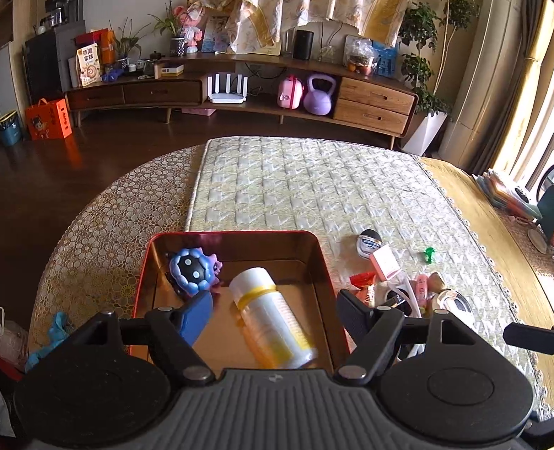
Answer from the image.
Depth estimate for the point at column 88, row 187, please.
1.13 m

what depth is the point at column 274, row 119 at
1.77 m

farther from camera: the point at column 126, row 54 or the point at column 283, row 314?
the point at column 126, row 54

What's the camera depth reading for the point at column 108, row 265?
0.30 m

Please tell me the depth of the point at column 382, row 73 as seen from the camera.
1.56 m

